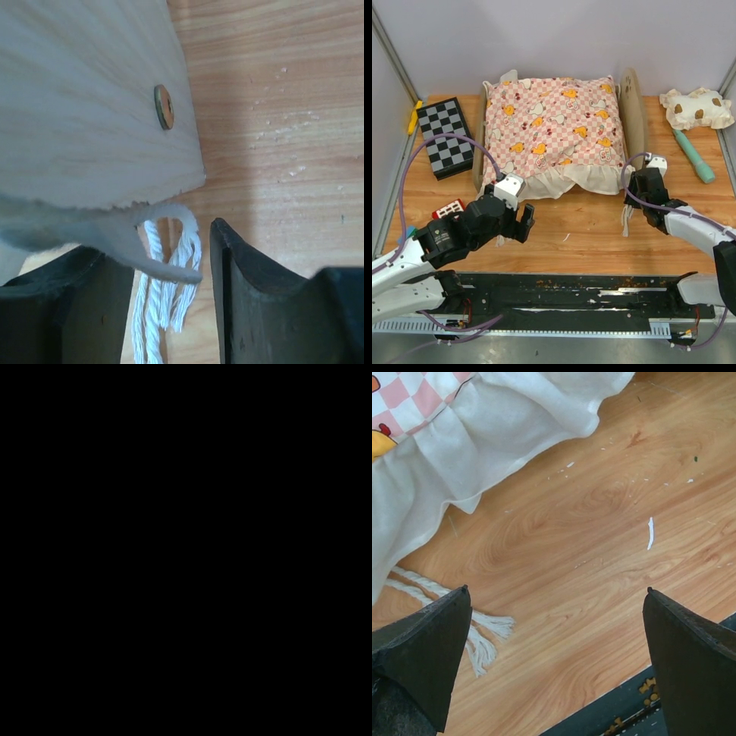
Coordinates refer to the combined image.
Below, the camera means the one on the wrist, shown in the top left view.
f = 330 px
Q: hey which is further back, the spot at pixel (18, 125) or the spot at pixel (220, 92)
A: spot at pixel (220, 92)
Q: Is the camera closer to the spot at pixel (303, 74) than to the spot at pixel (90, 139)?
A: no
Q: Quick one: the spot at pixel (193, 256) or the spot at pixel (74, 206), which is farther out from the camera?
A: spot at pixel (193, 256)
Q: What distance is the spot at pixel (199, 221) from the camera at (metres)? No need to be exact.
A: 0.18
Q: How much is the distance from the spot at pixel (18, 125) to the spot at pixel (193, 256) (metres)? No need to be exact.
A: 0.13
